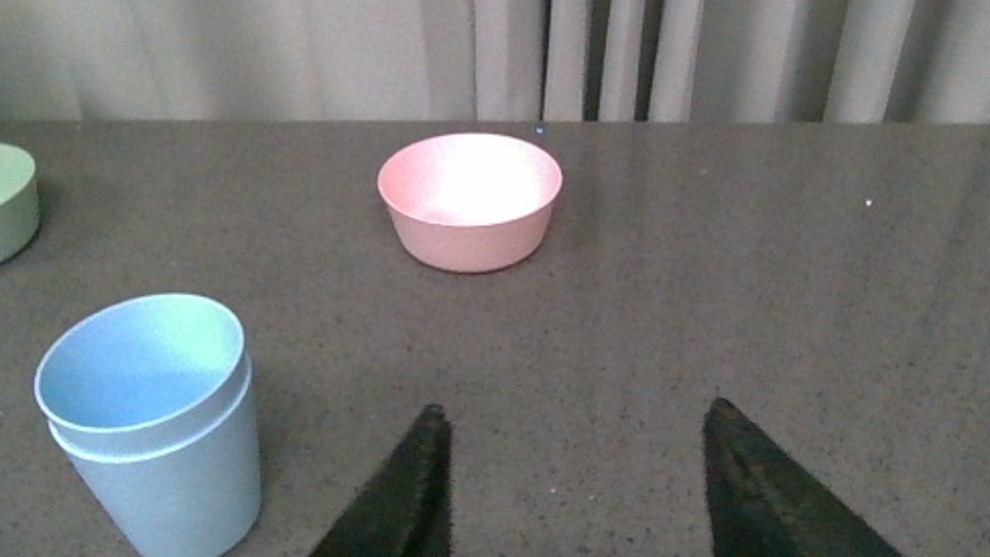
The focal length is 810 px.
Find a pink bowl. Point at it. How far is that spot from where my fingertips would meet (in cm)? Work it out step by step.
Where the fingertips would meet: pixel (572, 423), depth ≈ 10.0 cm
Pink bowl: pixel (470, 196), depth ≈ 59.2 cm
Forward = object depth − fingertip depth = 59.2 − 10.0 = 49.2 cm
Right of the fingertips ≈ -3.6 cm
Down from the fingertips ≈ -5.6 cm
Distance = √(forward² + right² + down²) = √(49.2² + (-3.6)² + (-5.6)²) = 49.6 cm
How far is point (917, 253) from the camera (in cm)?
54.2
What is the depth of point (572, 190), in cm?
61.7
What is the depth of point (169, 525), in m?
0.319
